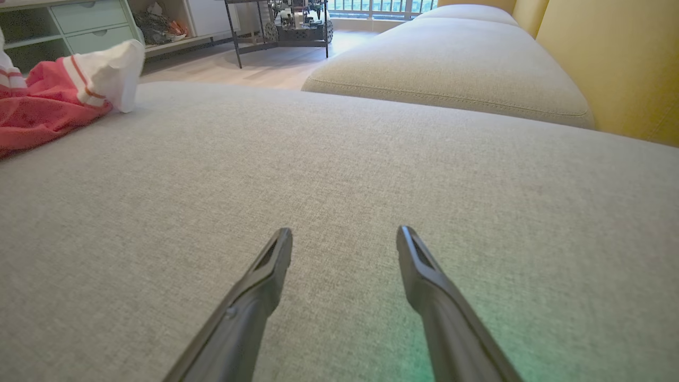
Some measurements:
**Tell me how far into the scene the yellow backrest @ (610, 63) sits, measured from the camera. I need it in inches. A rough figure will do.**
17 in.

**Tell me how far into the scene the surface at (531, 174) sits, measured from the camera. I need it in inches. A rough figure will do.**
7 in.

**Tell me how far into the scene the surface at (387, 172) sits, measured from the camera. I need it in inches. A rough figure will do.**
7 in.

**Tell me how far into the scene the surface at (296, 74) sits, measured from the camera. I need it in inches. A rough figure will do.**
72 in.

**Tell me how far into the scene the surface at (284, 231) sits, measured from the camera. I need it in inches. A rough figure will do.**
4 in.

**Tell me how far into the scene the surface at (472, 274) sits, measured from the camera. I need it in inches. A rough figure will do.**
5 in.

